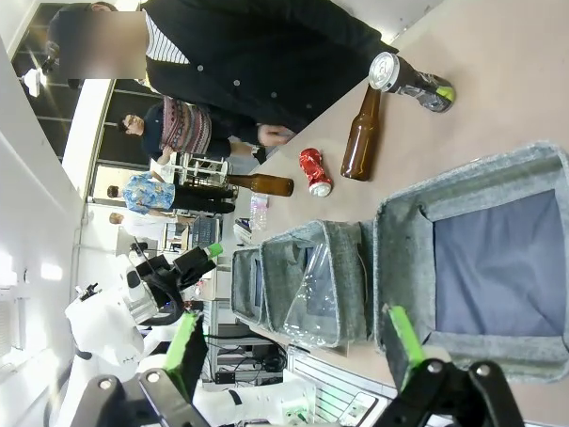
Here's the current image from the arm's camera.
- farther from lens, the spot at (245, 71) or the Can basket near (404, 270): spot at (245, 71)
- distance camera to the spot at (88, 196) (centimeters): 498.7
- camera depth of the spot at (466, 249) (centimeters): 40.5
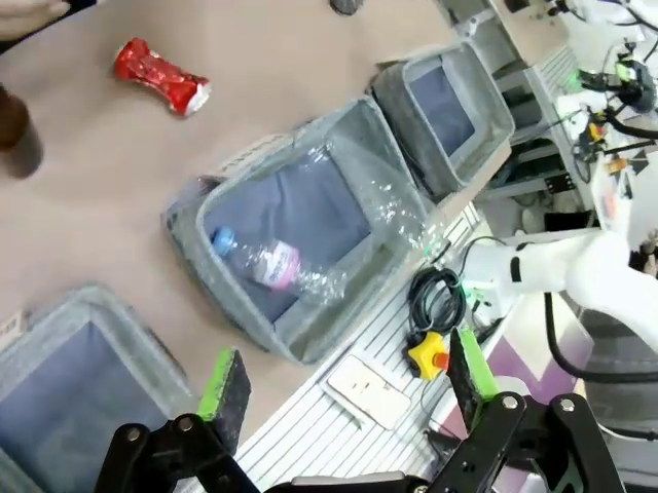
- farther from lens, the spot at (185, 391) or the spot at (273, 309): spot at (273, 309)
- distance camera to the spot at (258, 445) (centimeters): 57.8
- camera depth of the red can near (161, 76) (centimeters): 36.9
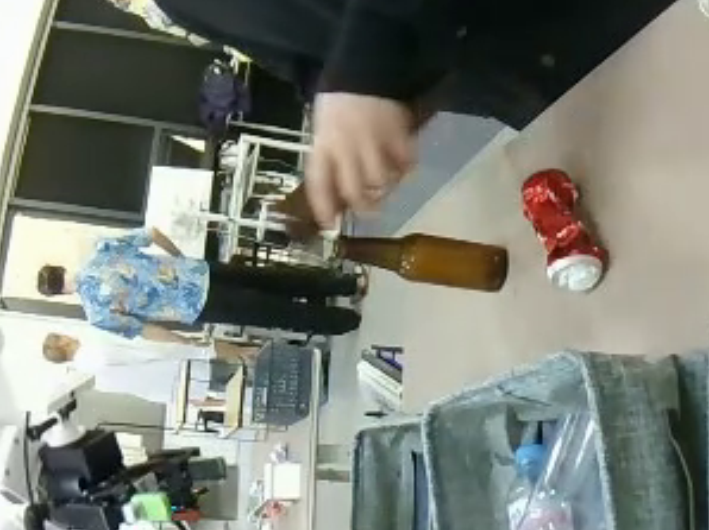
- farther from lens, the spot at (572, 514) or the spot at (212, 379): spot at (212, 379)
- distance camera to the spot at (396, 22) (centimeters): 69.4
- camera depth of the spot at (657, 284) (centimeters): 65.2
